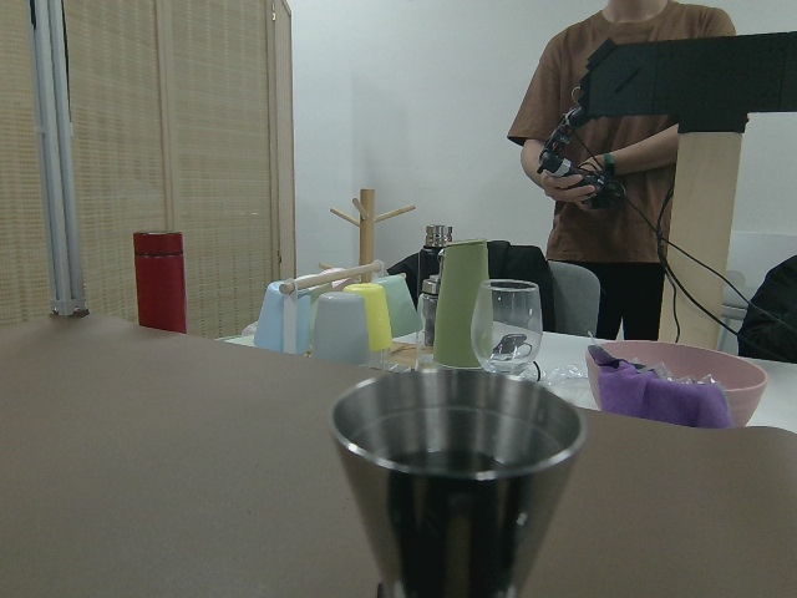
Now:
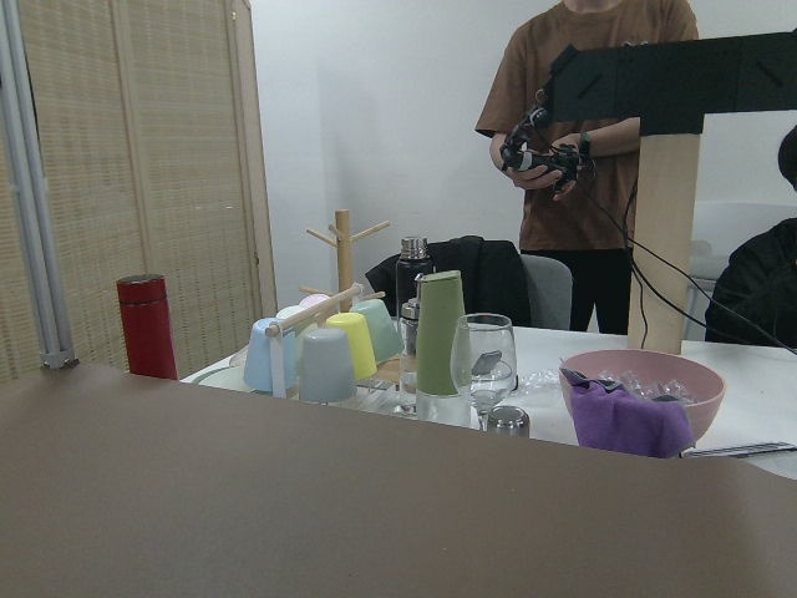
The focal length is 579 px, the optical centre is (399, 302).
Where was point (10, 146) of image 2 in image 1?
[41, 86]
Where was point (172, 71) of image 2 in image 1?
[210, 63]
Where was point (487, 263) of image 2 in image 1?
[512, 266]
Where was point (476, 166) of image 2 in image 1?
[506, 181]
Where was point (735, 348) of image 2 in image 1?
[772, 364]
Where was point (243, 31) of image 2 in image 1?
[283, 34]
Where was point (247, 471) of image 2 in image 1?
[248, 410]
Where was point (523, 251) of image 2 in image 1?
[550, 259]
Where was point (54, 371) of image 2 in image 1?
[62, 318]
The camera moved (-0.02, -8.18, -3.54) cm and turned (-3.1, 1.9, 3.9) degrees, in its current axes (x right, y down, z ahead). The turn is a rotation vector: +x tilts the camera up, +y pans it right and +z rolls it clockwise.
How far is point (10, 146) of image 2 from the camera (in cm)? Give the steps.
In image 1: (41, 86)
Lens distortion: small
Corrected for the turn = (41, 86) rotated by (3.1, -1.9, -3.9) degrees = (-10, 71)
Disparity in y = 71 − 146 = -75 px
Pixels from centre = 71 − 302 = -231 px
Depth = (focal length × move down − pixels from centre × move ahead) ÷ disparity = (579 × (-8.18) − (-231) × (-3.54)) ÷ (-75) = (-4736.22 − 817.74) ÷ (-75) = -5553.96 ÷ (-75) = 74.1 cm
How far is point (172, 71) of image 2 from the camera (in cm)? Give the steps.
In image 1: (210, 63)
Lens distortion: small
Corrected for the turn = (210, 63) rotated by (3.1, -1.9, -3.9) degrees = (166, 37)
Disparity in y = 37 − 71 = -34 px
Pixels from centre = 37 − 302 = -265 px
Depth = (focal length × move down − pixels from centre × move ahead) ÷ disparity = (579 × (-8.18) − (-265) × (-3.54)) ÷ (-34) = (-4736.22 − 938.1) ÷ (-34) = -5674.32 ÷ (-34) = 166.9 cm
